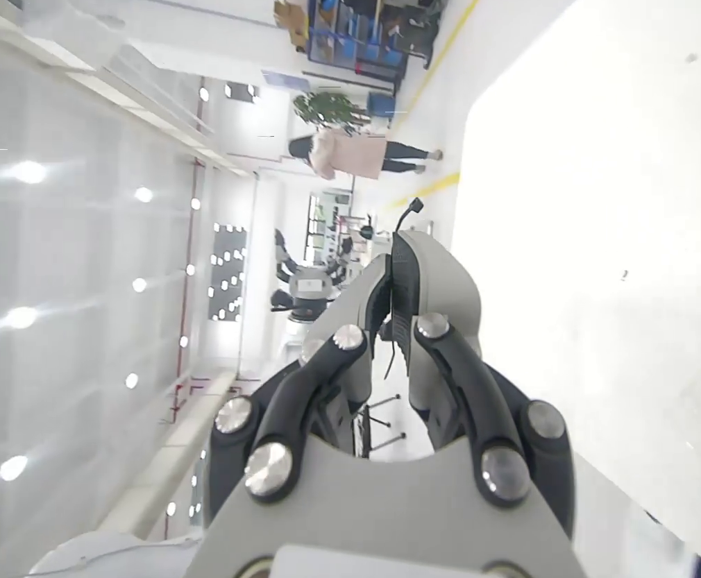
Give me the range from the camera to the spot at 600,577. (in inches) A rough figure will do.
It's 40 inches away.
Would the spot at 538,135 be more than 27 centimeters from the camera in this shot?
Yes.
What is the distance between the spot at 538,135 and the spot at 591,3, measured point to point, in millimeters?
It's about 168 millimeters.
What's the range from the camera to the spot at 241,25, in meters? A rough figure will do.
4.16 meters or so.
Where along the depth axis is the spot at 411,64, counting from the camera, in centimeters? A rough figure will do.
The camera is 399 centimeters from the spot at 411,64.
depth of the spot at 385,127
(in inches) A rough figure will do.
Around 206 inches.
